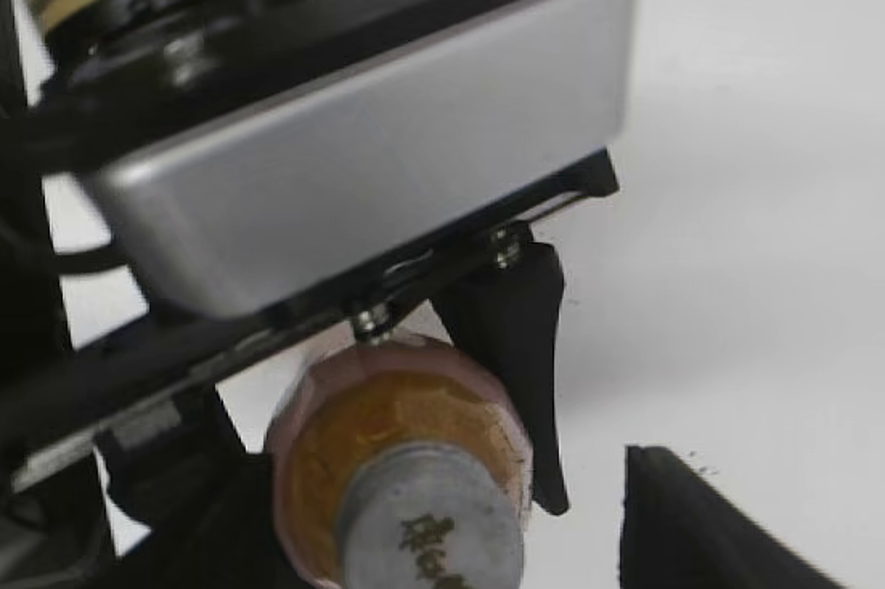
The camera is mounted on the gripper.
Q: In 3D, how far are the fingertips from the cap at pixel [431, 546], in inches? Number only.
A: 0.3
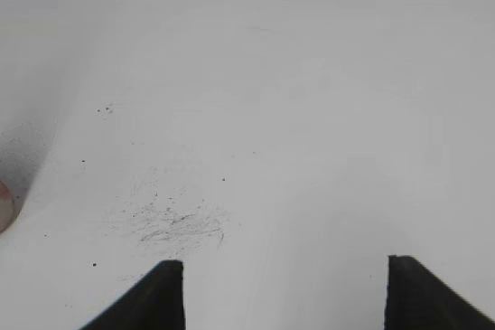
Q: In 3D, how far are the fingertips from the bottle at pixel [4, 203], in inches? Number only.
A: 14.5
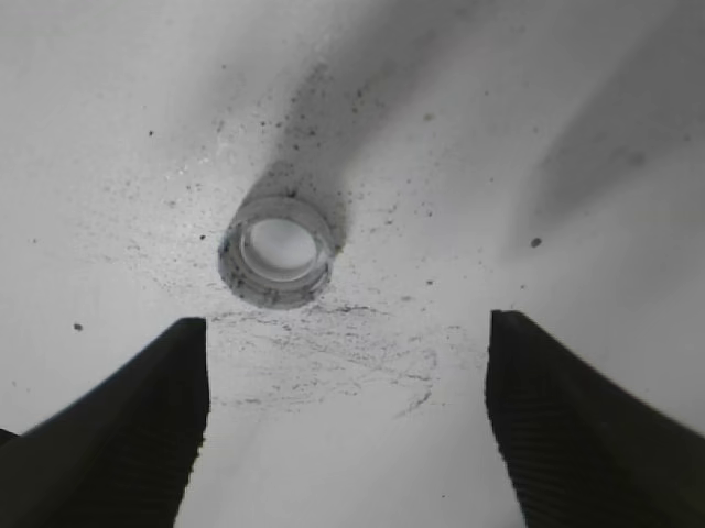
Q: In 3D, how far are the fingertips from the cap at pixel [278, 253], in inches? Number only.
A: 1.6
